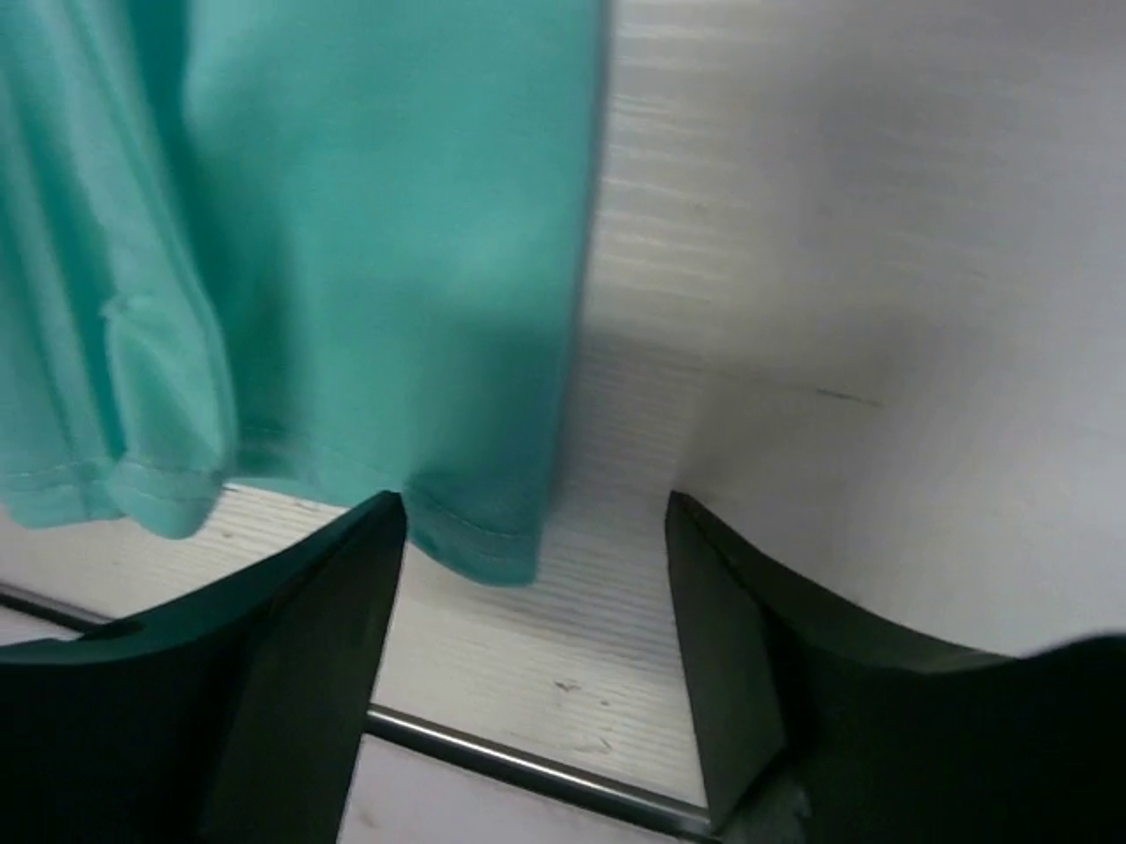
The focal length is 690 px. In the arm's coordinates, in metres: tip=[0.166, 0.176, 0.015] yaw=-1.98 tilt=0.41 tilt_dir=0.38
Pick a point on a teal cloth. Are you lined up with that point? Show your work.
Teal cloth: at (294, 218)
Going straight down, the gripper lands at: (534, 509)
Error right in the picture ≈ -0.041 m
Error up in the picture ≈ 0.060 m
Picture right, in the arm's axes = (cos(yaw), sin(yaw)) = (cos(-1.98), sin(-1.98)) = (-0.398, -0.917)
Picture up, in the arm's axes = (-sin(yaw), cos(yaw)) = (0.917, -0.398)
Move = error right · picture right + error up · picture up = -0.041 · (-0.398, -0.917) + 0.060 · (0.917, -0.398) = (0.071, 0.014) m
Target = tip + move = (0.166, 0.176) + (0.071, 0.014) = (0.237, 0.190) m
Distance to move = √(0.071² + 0.014²) = 0.072 m
Lined up (within 0.02 m)? 0.072 ≥ 0.02, so no
